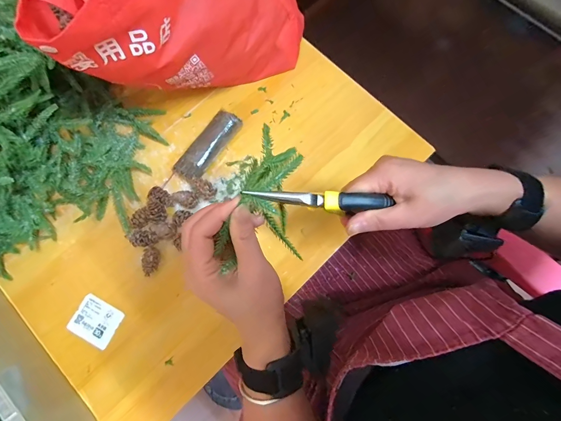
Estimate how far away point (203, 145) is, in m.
0.404
